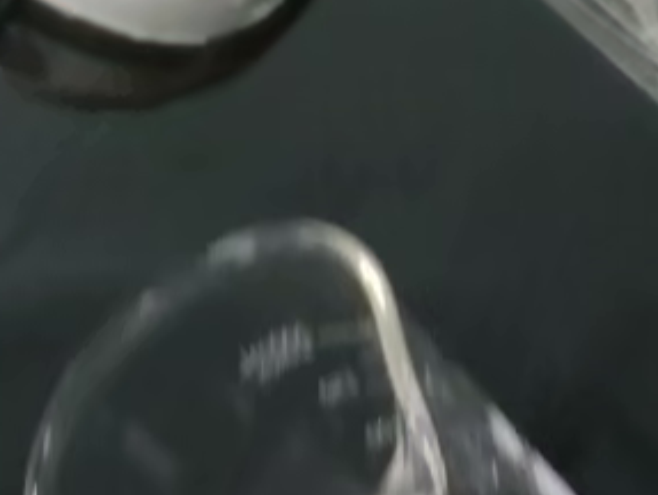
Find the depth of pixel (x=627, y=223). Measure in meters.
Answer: Approximately 0.325m
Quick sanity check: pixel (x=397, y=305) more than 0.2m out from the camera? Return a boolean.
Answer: True
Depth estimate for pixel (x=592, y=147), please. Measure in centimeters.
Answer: Approximately 34.6cm
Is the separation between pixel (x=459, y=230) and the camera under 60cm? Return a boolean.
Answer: True
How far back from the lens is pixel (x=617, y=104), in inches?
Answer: Approximately 13.8in
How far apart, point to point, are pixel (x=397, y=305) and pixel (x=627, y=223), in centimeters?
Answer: Approximately 6.1cm
